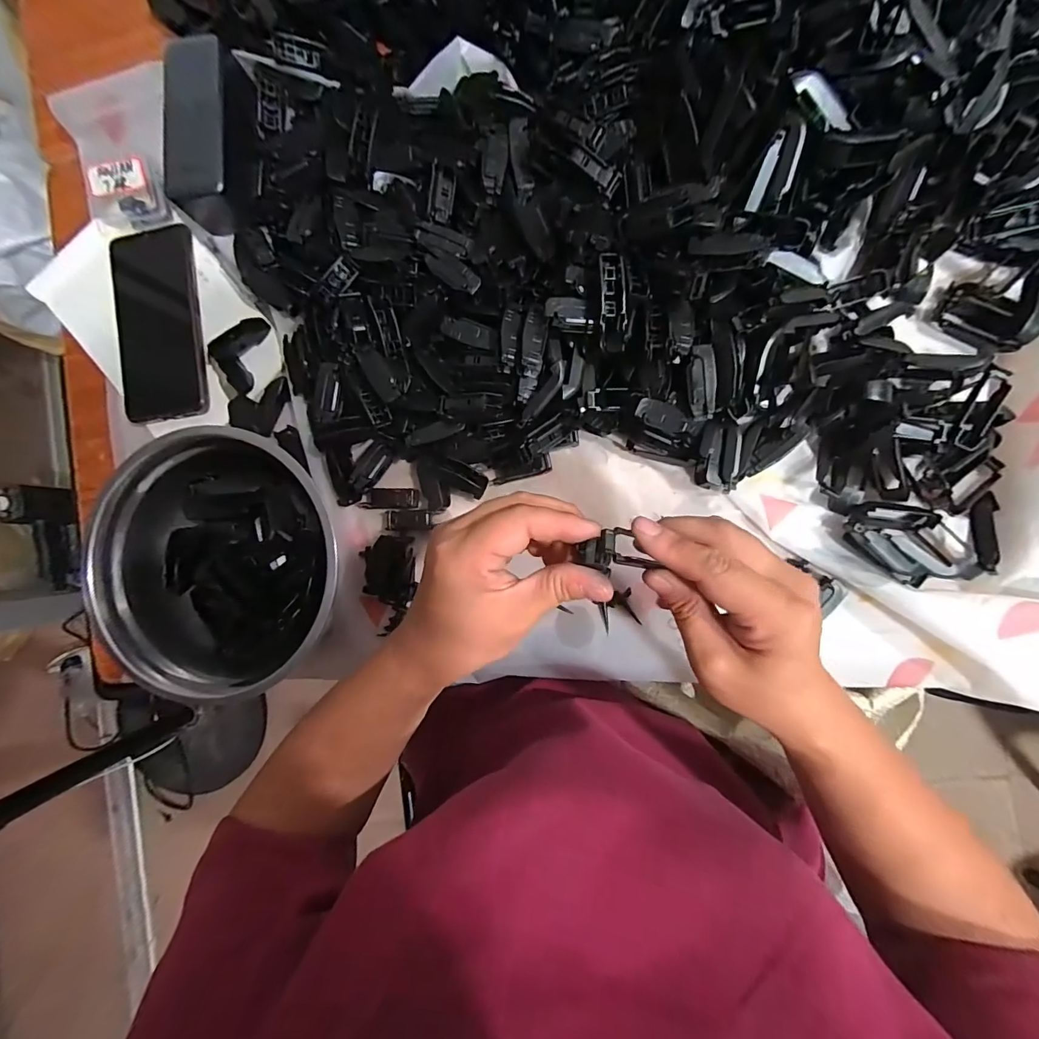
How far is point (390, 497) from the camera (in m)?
0.362
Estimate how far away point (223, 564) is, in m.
0.332
